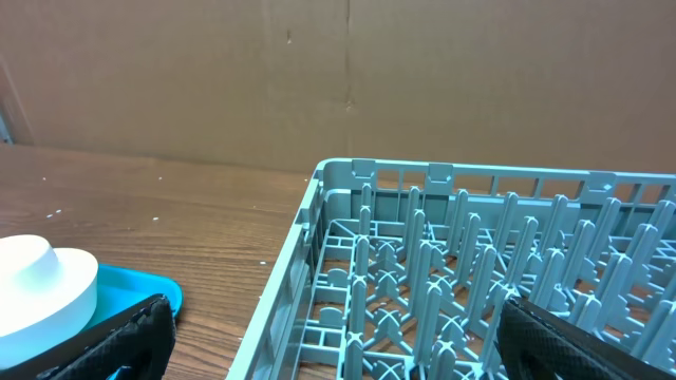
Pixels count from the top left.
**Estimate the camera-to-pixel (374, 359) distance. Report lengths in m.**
0.269

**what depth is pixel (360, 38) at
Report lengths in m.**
0.538

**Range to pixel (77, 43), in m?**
0.680

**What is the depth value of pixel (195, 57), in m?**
0.623

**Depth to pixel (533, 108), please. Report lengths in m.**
0.518

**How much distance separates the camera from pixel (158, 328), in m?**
0.088

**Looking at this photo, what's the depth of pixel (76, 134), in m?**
0.783

